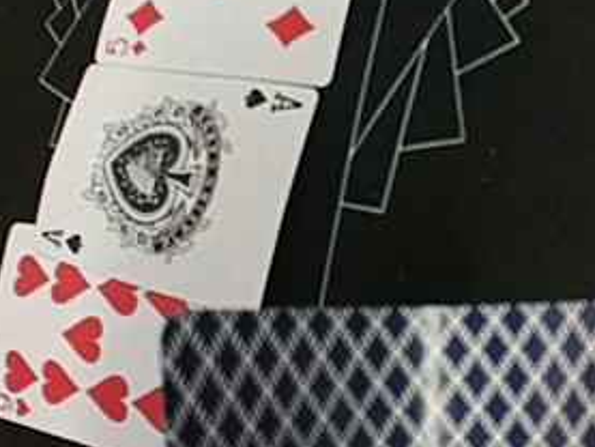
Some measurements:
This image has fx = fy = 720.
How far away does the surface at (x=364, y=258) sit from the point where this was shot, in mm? The camera is 174 millimetres from the surface at (x=364, y=258).
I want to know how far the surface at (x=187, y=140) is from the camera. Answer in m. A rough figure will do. It's about 0.20 metres away.
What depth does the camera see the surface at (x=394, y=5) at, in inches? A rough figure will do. The surface at (x=394, y=5) sits about 7 inches away.
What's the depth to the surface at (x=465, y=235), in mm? About 164 millimetres from the camera.
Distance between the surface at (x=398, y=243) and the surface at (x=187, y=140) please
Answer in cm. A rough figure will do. It's about 7 centimetres.
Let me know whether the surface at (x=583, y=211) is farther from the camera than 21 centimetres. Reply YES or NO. NO
